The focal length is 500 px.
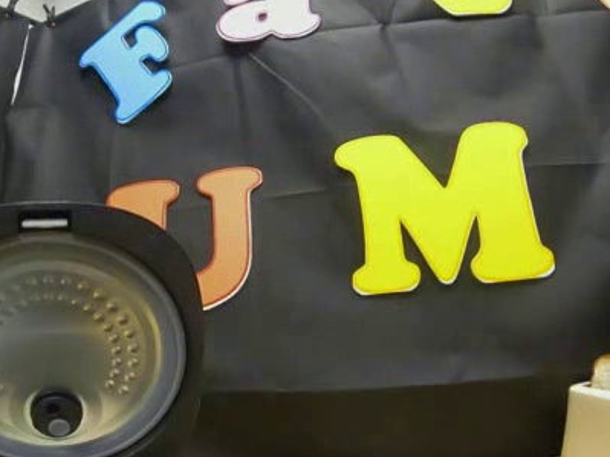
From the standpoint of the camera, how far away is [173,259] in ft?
1.014

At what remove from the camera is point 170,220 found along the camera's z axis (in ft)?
2.872

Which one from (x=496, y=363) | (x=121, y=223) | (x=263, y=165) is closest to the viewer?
(x=121, y=223)

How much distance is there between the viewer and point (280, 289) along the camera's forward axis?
31.31 inches

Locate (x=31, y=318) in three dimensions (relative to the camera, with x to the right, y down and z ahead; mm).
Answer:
(-184, 67, 285)

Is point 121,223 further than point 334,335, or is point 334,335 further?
point 334,335

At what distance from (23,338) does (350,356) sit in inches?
21.52

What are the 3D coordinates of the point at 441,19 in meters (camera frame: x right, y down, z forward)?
(0.282, -0.446, 0.820)

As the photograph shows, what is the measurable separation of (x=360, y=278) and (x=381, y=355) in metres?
0.139

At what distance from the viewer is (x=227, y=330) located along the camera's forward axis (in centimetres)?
79.2

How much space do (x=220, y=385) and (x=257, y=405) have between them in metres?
0.075

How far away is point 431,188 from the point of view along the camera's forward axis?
0.764 metres

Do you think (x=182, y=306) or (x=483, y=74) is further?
(x=483, y=74)

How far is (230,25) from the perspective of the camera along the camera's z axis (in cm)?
93.3

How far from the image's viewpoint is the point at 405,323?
2.418 ft

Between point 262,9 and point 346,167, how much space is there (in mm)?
436

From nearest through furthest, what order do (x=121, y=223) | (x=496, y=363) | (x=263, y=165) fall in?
(x=121, y=223) → (x=496, y=363) → (x=263, y=165)

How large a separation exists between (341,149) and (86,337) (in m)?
0.603

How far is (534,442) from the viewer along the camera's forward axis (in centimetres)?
67.0

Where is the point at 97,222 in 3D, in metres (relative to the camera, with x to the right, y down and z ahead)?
(-0.128, -0.007, 0.282)

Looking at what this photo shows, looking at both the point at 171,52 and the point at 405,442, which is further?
the point at 171,52

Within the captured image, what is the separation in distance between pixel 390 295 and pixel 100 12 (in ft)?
3.272

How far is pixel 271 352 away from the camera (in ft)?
2.512
